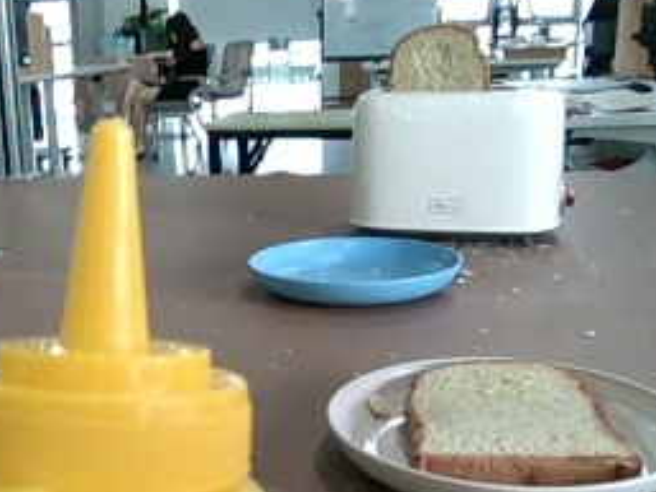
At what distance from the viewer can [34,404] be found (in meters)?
0.11

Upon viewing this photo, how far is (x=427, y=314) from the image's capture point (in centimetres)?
86.9

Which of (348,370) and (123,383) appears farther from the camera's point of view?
(348,370)

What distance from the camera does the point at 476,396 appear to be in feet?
1.97

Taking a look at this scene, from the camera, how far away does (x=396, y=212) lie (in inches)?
45.27

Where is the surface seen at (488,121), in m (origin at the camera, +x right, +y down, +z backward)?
(0.166, -0.130, -1.119)

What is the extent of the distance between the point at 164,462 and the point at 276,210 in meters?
1.26

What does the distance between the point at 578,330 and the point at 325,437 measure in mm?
299

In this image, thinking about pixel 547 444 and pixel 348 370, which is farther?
pixel 348 370

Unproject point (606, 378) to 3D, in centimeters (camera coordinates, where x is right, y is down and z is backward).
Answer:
(16.8, 8.3, -63.2)

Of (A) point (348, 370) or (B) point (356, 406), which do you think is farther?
(A) point (348, 370)

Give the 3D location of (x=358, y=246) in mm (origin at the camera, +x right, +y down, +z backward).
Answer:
(28, 2, -1036)

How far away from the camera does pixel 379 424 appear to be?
0.60 metres

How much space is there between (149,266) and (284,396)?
424 mm

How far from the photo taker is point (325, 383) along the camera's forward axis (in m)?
0.69

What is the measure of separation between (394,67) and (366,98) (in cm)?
6.4

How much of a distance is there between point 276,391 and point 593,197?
2.811 ft

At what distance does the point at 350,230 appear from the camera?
4.001ft

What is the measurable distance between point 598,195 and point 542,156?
0.35m

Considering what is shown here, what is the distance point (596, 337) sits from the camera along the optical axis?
804 mm

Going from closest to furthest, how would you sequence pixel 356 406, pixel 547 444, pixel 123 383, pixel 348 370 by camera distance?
pixel 123 383, pixel 547 444, pixel 356 406, pixel 348 370

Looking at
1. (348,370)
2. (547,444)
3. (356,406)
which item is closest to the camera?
(547,444)

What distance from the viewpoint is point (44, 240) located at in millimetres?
1194
